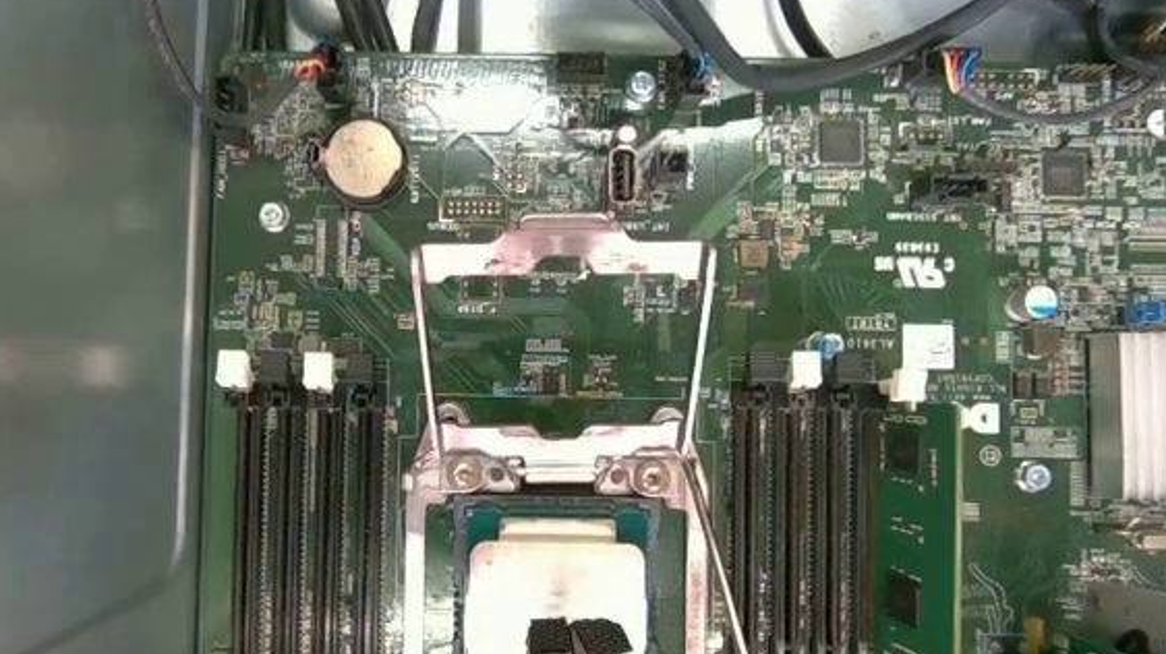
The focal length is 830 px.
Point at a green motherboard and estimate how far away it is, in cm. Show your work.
Location: (872, 270)
Opposite edges: (209, 419), (1089, 428)
Apparent size = sqrt((1089 - 209)**2 + (428 - 419)**2) = 880 px
True size ~ 22.4 cm
Distance from the camera = focal length * true size / apparent size = 830 * 22.4 / 880 = 21.1 cm
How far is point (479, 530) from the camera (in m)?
0.201
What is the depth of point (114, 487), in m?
0.171
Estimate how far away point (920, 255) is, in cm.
21.0
